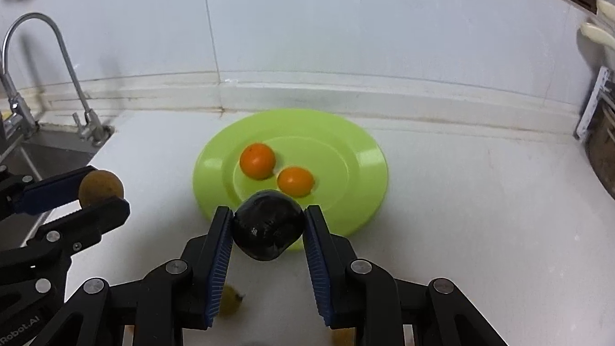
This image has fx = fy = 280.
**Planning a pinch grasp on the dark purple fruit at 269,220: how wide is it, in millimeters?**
About 29 millimeters.

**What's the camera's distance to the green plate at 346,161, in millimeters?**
328 millimeters or so.

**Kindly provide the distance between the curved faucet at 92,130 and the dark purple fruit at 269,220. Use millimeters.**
It's about 440 millimeters.

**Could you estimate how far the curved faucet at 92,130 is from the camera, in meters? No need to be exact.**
0.42 meters.

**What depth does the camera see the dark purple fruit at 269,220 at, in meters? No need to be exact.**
Somewhere near 0.11 meters.

